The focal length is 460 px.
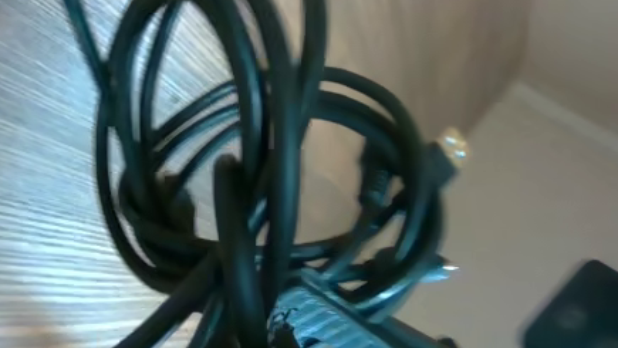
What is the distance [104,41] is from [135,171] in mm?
131

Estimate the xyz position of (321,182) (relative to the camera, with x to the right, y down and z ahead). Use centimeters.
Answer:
(1.3, 1.0, 53.9)

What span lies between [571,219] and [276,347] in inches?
34.40

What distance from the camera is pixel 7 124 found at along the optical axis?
8.19 inches

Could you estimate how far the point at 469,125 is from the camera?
2.856ft

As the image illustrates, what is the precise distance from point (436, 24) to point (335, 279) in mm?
422

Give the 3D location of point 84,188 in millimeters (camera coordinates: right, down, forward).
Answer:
(-138, 9, 271)

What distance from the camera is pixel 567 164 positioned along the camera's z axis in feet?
2.805

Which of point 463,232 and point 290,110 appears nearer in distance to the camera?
point 290,110

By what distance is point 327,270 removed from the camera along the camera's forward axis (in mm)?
133

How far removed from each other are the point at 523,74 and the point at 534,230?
28.1 cm

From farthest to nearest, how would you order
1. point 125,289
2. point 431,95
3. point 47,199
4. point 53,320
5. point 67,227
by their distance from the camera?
point 431,95 > point 125,289 > point 53,320 > point 67,227 > point 47,199

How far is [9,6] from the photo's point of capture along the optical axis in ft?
0.586

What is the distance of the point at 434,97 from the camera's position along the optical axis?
63.4cm

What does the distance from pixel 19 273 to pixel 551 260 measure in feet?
2.647

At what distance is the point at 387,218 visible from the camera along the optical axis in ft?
0.489

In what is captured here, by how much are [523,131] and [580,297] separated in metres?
0.803

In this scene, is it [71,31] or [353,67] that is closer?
[71,31]

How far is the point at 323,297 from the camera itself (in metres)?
0.125

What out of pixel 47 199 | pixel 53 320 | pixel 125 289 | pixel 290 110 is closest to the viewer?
pixel 290 110

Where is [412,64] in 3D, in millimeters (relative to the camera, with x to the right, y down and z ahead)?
(111, -118, 516)

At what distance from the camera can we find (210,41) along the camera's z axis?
0.278m

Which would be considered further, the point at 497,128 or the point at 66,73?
the point at 497,128
